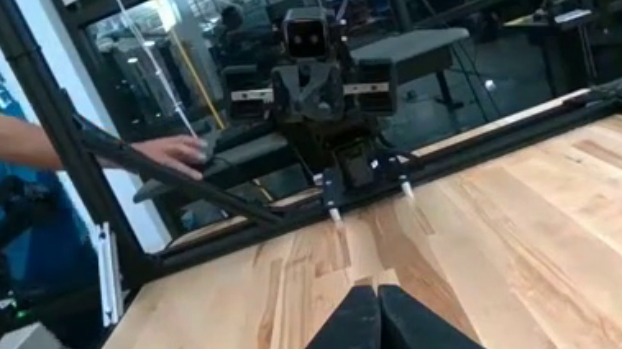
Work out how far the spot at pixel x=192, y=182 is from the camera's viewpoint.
It's roughly 763 mm from the lens.
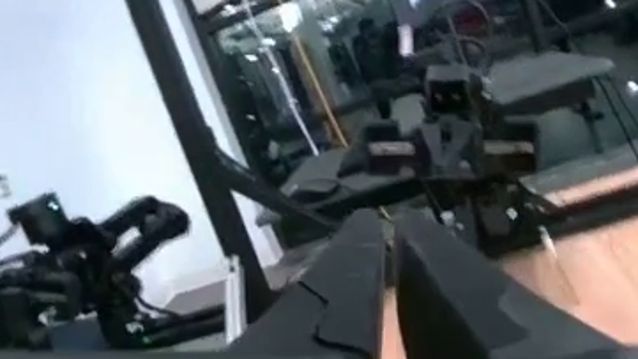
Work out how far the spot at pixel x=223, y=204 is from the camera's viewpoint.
It's roughly 825 mm from the lens.
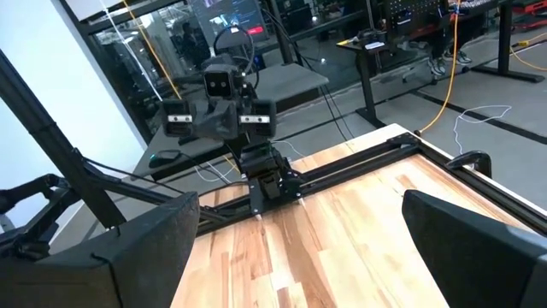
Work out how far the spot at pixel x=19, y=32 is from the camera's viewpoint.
It's roughly 2440 mm from the lens.
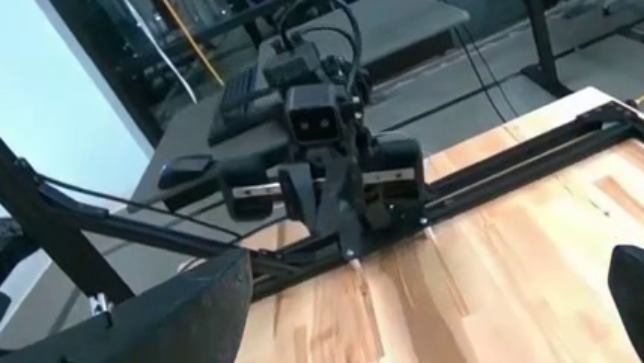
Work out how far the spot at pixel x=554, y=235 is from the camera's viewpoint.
It's roughly 532 mm from the lens.
